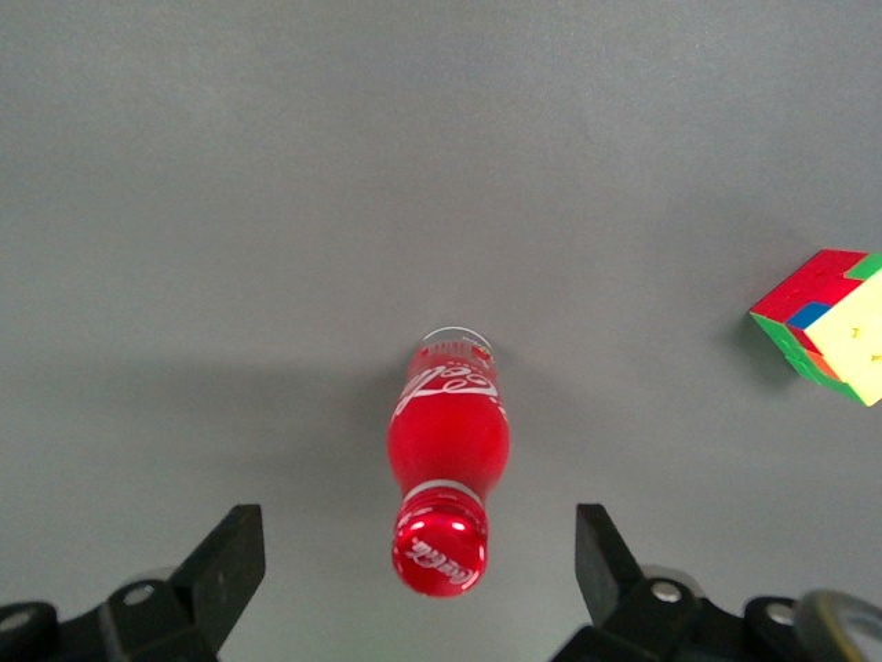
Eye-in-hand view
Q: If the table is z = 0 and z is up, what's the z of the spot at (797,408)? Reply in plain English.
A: The spot at (797,408) is 0.0 cm above the table.
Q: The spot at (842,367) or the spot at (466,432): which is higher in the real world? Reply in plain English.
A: Of the spot at (842,367) and the spot at (466,432), the spot at (466,432) is higher.
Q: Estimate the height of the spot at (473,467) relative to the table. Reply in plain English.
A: Measured up from the table, the spot at (473,467) is at 14.2 cm.
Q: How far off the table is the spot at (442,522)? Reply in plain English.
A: Relative to the table, the height of the spot at (442,522) is 17.6 cm.
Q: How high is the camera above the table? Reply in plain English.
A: The camera is 31.4 cm above the table.
